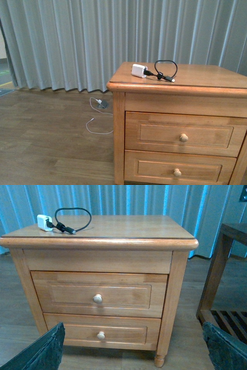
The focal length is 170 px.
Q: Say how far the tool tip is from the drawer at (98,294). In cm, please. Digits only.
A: 37.8
